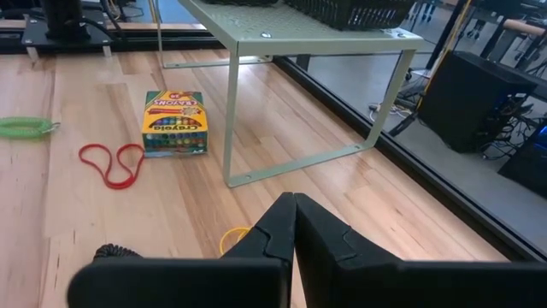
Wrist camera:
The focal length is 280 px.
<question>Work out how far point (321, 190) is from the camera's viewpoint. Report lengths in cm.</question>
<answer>Approximately 31.8 cm.</answer>
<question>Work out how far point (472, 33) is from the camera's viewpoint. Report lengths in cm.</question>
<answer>Approximately 285.1 cm.</answer>
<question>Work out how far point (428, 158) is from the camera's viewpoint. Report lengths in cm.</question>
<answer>Approximately 191.0 cm.</answer>
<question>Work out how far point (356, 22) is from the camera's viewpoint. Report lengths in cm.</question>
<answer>Approximately 27.6 cm.</answer>
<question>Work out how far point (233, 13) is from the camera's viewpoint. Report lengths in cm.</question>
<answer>Approximately 26.9 cm.</answer>
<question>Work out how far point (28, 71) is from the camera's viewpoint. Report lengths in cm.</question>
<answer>Approximately 41.9 cm.</answer>
